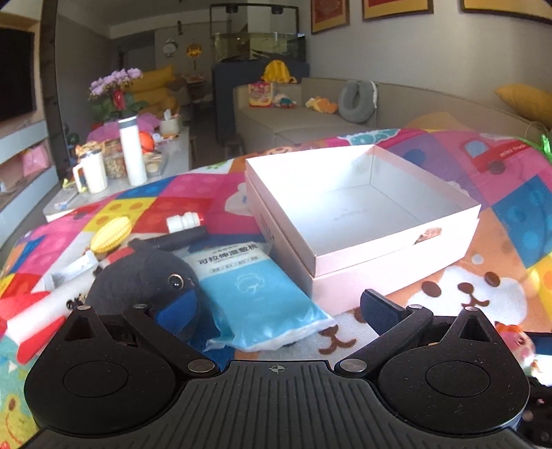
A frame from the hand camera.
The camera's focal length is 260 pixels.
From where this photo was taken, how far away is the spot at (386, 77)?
142.3 cm
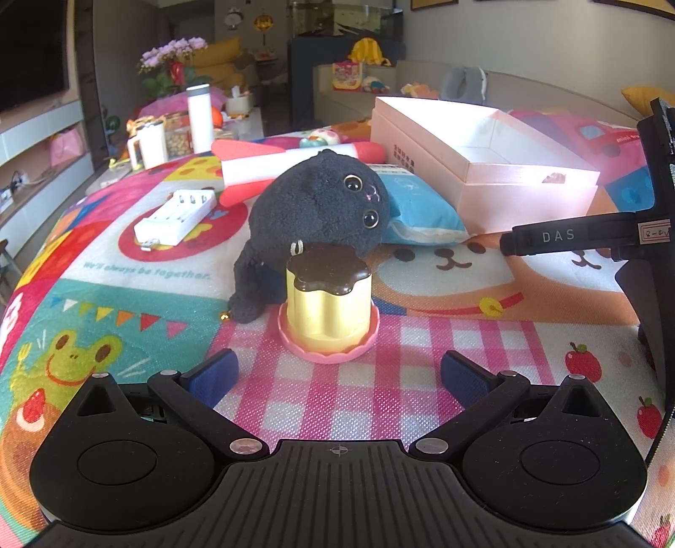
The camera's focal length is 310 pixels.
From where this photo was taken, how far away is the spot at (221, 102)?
115.7 cm
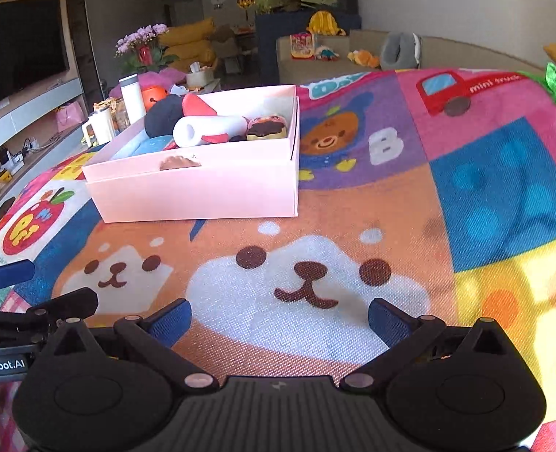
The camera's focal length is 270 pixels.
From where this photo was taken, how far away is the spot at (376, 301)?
11.9 cm
